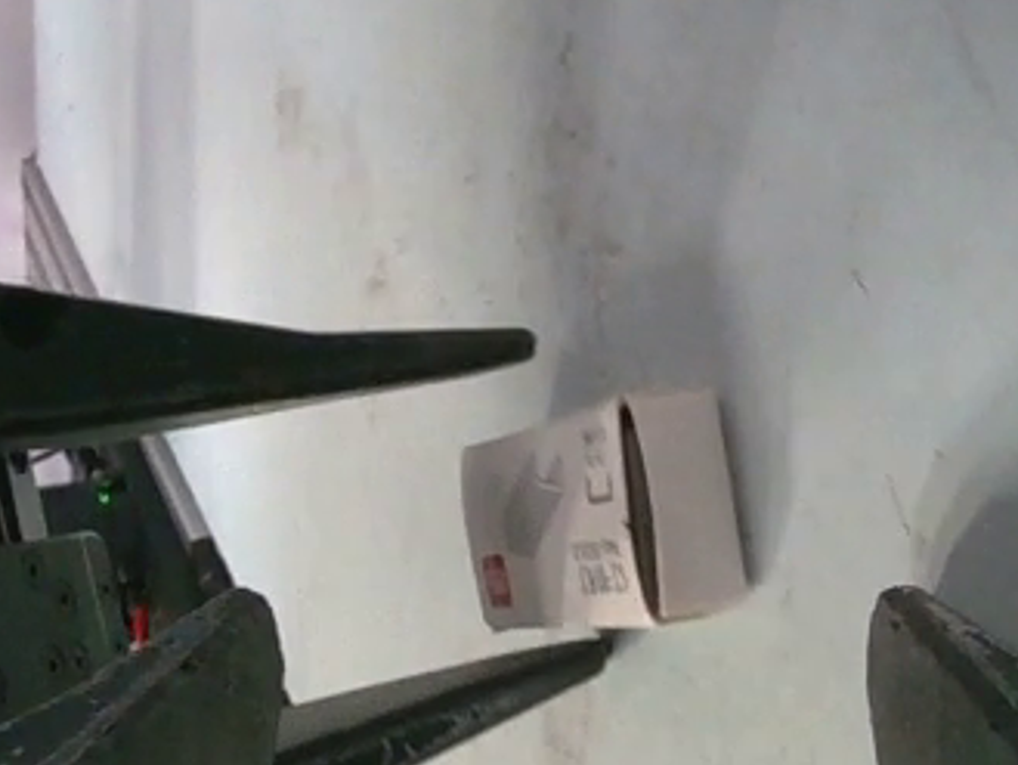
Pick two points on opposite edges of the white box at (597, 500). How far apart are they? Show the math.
Actual size ≈ 3.0 cm
Edge pixels: (585, 411), (616, 626)
Size in pixels = √((616 - 585)² + (626 - 411)²) = 217 px
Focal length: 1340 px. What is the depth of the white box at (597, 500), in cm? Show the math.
Depth = focal length × actual size / size in pixels = 1340 × 3.0 / 217 = 18.5 cm
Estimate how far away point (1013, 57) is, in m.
0.13
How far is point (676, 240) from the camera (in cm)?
18.7
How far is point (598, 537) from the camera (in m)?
0.18
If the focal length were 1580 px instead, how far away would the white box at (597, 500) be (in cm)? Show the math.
Depth = focal length × actual size / size in pixels = 1580 × 3.0 / 217 = 21.8 cm
